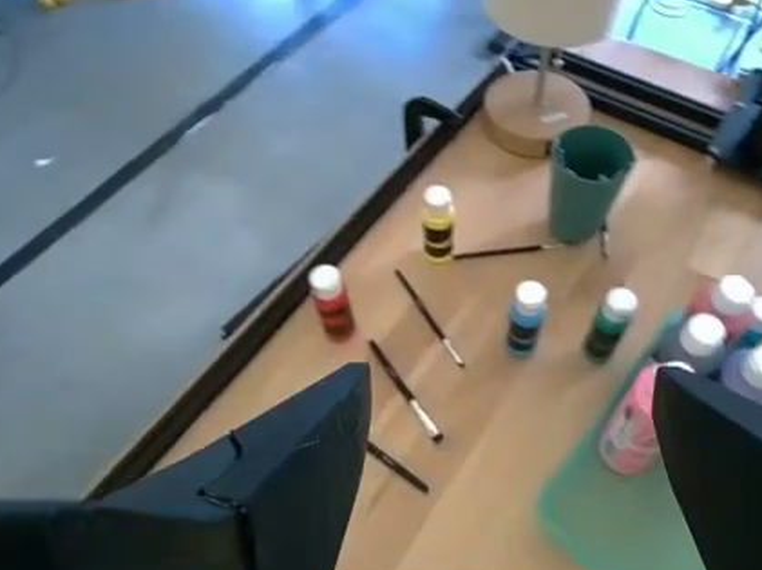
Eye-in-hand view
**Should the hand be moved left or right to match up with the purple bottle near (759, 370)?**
right

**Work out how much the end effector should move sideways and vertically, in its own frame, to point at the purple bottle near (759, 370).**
21.1 cm to the right / 14.7 cm down

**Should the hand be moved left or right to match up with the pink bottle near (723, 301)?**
right

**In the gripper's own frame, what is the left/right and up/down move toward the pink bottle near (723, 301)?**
20.2 cm to the right / 11.3 cm down

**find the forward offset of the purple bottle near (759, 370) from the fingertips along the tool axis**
28.6 cm

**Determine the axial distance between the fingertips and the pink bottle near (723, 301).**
33.9 cm

